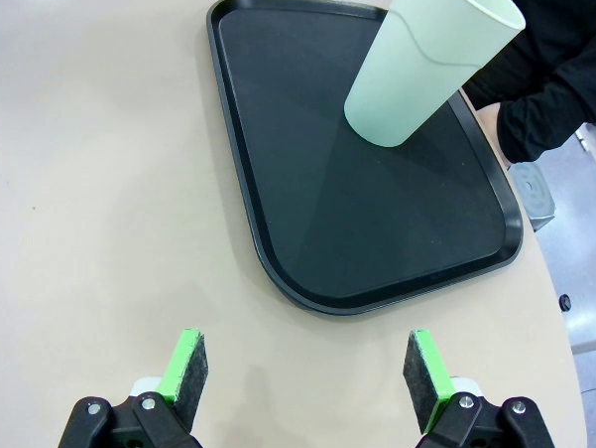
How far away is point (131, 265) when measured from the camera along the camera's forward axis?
8.60 inches

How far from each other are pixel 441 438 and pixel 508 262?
0.266 metres

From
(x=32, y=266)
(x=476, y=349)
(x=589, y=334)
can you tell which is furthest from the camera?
(x=589, y=334)

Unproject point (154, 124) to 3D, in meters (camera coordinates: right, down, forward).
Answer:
(-0.115, -0.080, 0.264)

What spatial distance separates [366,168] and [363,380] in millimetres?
168

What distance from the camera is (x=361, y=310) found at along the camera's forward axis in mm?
232

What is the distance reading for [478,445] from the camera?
0.080 metres

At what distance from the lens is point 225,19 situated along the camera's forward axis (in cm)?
33.1

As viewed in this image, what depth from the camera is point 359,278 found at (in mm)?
252

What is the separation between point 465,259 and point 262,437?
0.215 metres

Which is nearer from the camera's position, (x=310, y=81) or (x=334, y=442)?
(x=334, y=442)

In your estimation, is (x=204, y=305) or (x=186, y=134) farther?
(x=186, y=134)

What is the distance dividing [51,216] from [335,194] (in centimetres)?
21.5

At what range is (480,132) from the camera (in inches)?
13.66

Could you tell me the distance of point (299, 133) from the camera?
0.290 metres

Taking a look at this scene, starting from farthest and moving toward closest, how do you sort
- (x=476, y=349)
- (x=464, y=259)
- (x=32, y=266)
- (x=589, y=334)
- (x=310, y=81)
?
(x=589, y=334)
(x=310, y=81)
(x=464, y=259)
(x=476, y=349)
(x=32, y=266)

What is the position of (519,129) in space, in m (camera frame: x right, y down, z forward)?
(0.320, -0.140, 0.439)

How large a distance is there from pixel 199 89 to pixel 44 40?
0.198 metres

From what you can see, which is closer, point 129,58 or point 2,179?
point 2,179

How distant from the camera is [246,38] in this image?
12.77 inches

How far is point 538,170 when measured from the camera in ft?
3.602

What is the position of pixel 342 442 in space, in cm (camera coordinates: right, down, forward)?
(2.9, 14.4, 20.5)

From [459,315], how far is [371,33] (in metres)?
0.330
